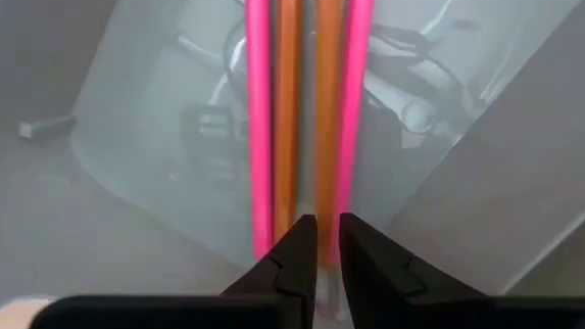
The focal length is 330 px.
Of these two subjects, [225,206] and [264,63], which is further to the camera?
[225,206]

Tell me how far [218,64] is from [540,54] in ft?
0.34

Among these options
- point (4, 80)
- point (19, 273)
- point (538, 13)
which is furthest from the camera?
point (19, 273)

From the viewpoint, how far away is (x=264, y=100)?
0.358ft

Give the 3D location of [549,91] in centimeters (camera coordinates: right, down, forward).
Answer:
(8.4, -2.4, 10.7)

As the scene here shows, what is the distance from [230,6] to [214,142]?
0.150ft

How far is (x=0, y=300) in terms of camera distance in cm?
15.5

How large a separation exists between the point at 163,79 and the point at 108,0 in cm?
3.0

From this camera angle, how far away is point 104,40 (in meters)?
0.11

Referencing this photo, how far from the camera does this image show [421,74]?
0.11 meters

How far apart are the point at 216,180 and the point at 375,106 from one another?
0.209 ft

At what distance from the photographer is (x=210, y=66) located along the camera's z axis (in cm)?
11.3

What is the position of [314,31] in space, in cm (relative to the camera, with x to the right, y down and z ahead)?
(0.7, -4.3, 10.7)

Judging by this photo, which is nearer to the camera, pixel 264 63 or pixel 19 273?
pixel 264 63

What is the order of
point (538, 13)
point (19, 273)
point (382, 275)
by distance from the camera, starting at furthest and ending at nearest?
1. point (19, 273)
2. point (538, 13)
3. point (382, 275)

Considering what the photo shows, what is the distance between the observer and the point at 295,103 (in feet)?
0.37

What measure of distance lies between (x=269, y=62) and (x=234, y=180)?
4.5 centimetres

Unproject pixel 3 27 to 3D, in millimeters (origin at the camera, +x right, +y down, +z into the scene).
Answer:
(-101, -48, 116)

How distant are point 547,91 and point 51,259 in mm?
206

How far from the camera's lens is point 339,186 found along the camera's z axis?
0.387ft

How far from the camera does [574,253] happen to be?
12.4 cm

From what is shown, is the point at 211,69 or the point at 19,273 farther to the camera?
the point at 19,273

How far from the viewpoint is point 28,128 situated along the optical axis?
12.7cm
